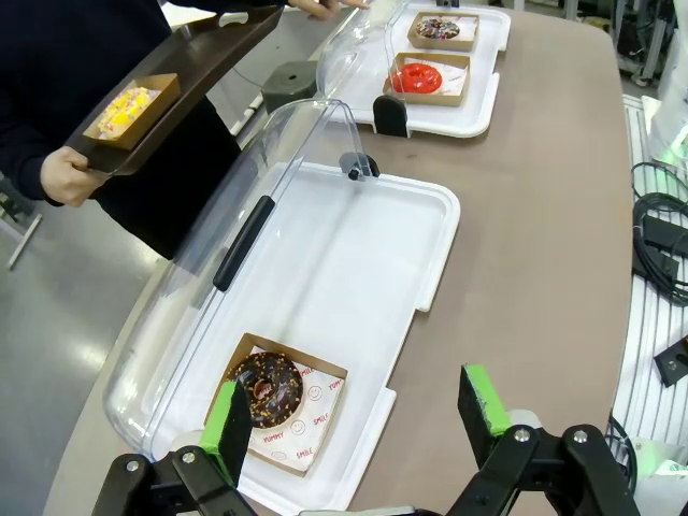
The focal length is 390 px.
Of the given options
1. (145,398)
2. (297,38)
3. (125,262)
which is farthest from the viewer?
(297,38)

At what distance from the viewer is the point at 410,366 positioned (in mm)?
437

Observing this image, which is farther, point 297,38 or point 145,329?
point 297,38

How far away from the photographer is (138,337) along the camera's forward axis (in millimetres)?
342

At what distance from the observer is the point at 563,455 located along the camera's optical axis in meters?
0.08

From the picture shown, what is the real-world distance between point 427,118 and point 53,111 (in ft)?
2.06

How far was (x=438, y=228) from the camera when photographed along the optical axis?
19.91 inches

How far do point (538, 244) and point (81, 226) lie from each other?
2552 millimetres

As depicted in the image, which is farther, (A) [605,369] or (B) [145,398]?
(A) [605,369]

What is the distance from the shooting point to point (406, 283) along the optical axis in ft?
1.58

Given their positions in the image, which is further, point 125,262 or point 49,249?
point 49,249

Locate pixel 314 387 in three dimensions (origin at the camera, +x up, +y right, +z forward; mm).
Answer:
(-145, -33, 438)

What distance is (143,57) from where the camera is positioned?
0.55 m

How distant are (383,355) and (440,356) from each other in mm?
67

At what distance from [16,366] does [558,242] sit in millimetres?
2665

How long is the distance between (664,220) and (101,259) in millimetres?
2400

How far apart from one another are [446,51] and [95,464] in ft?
6.49

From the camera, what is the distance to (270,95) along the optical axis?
1.62 metres

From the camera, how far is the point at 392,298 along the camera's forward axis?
18.79 inches

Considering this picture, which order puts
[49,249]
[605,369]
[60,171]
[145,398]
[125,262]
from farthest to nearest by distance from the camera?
1. [49,249]
2. [125,262]
3. [60,171]
4. [605,369]
5. [145,398]

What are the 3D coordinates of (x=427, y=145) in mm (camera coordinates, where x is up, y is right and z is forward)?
(187, 134, 591)

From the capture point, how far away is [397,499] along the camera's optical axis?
1.202 ft

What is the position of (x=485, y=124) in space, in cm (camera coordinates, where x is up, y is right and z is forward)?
(21.7, 22.2, 55.4)
